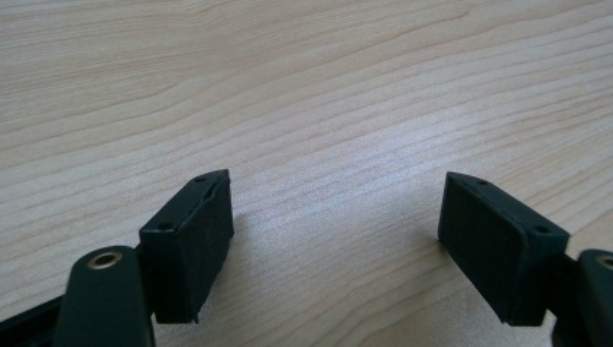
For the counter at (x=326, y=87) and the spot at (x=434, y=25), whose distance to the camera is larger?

spot at (x=434, y=25)

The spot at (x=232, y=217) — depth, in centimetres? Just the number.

10.4

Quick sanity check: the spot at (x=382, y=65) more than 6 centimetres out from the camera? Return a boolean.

True

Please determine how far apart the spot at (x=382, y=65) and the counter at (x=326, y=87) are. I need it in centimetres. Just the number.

3.1

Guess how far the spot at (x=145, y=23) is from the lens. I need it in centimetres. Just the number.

15.9

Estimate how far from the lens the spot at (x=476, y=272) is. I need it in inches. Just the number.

3.1

